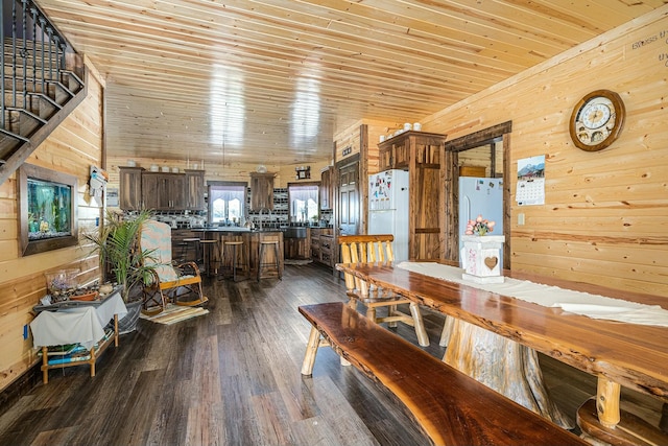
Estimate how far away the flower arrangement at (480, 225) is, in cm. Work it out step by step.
Endpoints: (466, 225), (495, 225)
Real size ~ 17.9 cm
Size in the image = 495 - 466 = 29 px
Focal length ~ 310 px
Depth = focal length * real size / size in the image = 310 * 17.9 / 29 = 191.3 cm
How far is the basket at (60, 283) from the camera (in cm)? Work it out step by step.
Endpoints: (45, 273), (79, 273)
Real size ~ 28.0 cm
Size in the image = 79 - 45 = 34 px
Depth = focal length * real size / size in the image = 310 * 28.0 / 34 = 255.3 cm
